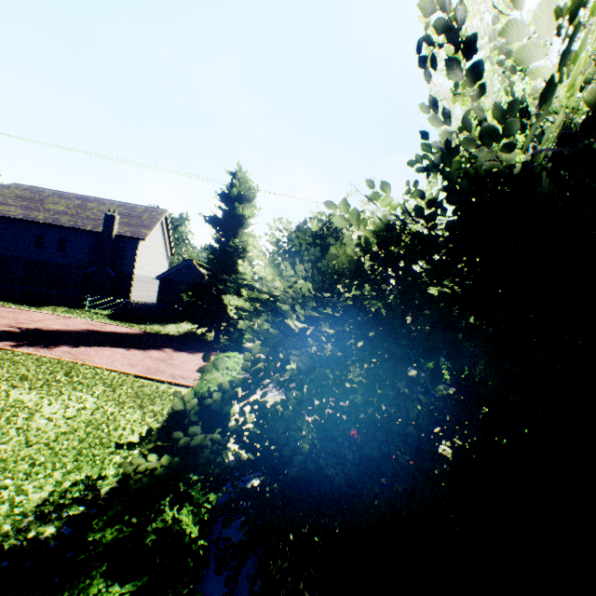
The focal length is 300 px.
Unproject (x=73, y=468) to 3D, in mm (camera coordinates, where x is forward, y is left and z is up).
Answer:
(6230, 4702, -3573)

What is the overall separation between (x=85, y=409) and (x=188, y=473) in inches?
365

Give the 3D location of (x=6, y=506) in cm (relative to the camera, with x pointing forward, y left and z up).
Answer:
(501, 491, -350)

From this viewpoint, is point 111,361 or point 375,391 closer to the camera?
point 375,391

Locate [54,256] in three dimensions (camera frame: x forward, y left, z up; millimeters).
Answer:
(27672, 22613, 3848)

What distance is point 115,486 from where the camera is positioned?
6031mm

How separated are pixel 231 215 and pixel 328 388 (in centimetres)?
2448

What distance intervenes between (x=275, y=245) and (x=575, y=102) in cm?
188

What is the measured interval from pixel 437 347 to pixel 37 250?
36189 millimetres

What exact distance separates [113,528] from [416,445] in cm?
360

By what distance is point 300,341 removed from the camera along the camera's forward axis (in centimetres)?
91

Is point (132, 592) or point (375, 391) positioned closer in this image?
point (375, 391)

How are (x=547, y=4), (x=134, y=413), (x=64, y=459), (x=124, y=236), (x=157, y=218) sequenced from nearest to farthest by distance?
(x=547, y=4)
(x=64, y=459)
(x=134, y=413)
(x=124, y=236)
(x=157, y=218)

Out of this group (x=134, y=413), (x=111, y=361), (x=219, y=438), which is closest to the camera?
(x=219, y=438)

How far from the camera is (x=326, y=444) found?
1.25 metres

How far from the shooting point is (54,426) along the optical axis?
7.55 m

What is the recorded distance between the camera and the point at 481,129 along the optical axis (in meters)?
1.40

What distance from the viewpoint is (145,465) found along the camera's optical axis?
1298 mm

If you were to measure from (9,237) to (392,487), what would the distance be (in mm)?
37688

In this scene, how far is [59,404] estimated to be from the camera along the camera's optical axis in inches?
340

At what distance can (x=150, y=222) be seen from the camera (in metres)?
31.1

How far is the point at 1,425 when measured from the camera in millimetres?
6945

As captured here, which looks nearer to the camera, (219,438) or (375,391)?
(375,391)
